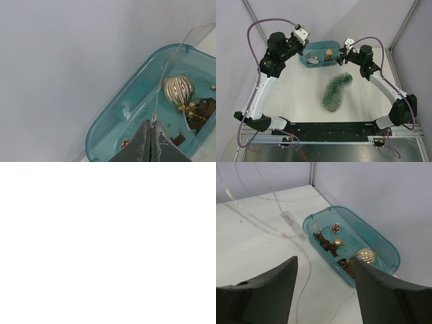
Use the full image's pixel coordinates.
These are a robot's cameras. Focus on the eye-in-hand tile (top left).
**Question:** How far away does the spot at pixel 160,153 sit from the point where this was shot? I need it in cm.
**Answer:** The depth of the spot at pixel 160,153 is 9.3 centimetres.

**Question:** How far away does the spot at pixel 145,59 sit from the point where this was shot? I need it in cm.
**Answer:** The depth of the spot at pixel 145,59 is 70.9 centimetres.

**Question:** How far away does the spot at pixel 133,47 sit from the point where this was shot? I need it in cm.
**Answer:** The depth of the spot at pixel 133,47 is 67.1 centimetres.

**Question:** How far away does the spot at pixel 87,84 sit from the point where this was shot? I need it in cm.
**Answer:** The depth of the spot at pixel 87,84 is 66.1 centimetres.

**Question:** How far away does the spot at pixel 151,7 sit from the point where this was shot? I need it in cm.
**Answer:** The depth of the spot at pixel 151,7 is 63.7 centimetres.

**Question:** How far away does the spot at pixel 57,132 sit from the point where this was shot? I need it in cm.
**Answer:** The depth of the spot at pixel 57,132 is 69.1 centimetres.

